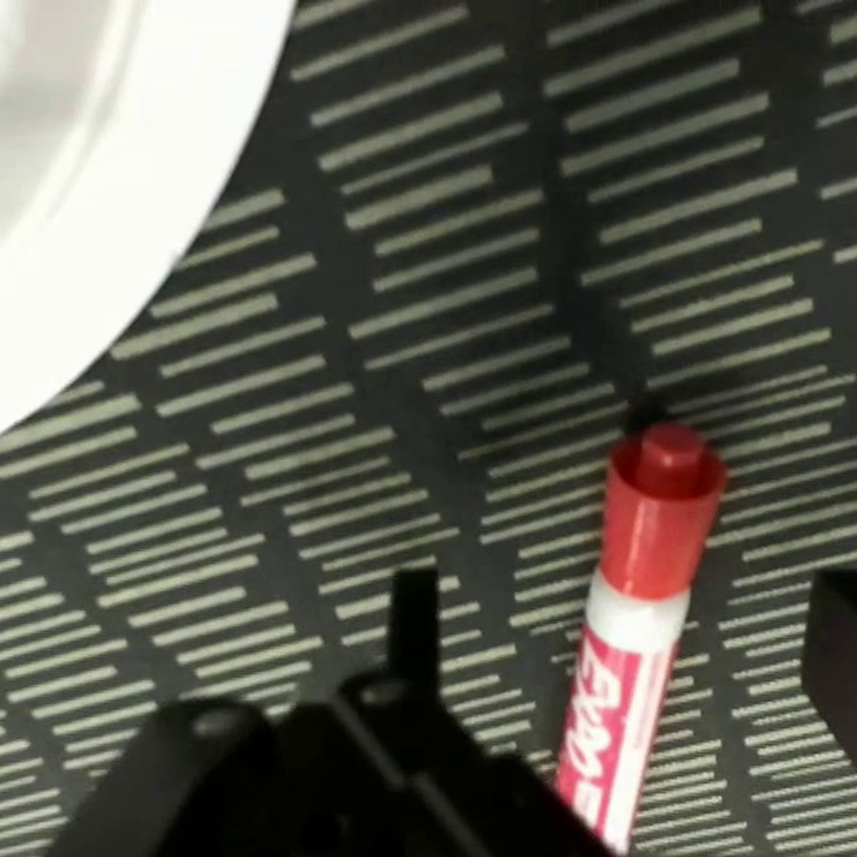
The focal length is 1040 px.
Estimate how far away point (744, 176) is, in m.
0.139
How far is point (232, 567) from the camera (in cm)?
18.5
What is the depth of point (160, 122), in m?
0.130
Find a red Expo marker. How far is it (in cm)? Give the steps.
Position in the image: (632, 644)
Edge pixels: (585, 619), (678, 644)
Size in pixels = √((678 − 585)² + (644 − 619)²) = 96 px
Actual size ≈ 1.6 cm
Depth = focal length × actual size ÷ size in pixels = 1040 × 1.6 ÷ 96 = 17.3 cm
